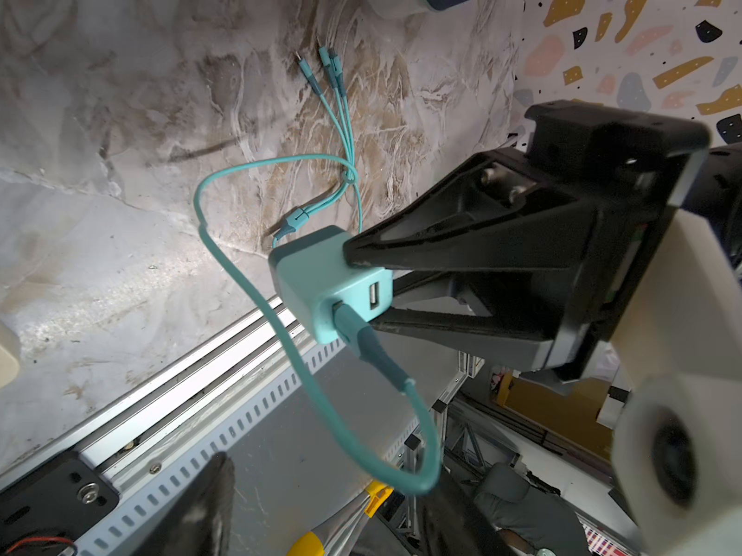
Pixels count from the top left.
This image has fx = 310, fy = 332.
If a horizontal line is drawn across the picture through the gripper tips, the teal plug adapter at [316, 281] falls above it.
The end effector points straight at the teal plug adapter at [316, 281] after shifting 0.3 centimeters left and 3.5 centimeters up.
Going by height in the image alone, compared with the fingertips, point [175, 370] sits higher.
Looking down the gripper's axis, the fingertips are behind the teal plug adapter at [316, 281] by 4.9 centimeters.
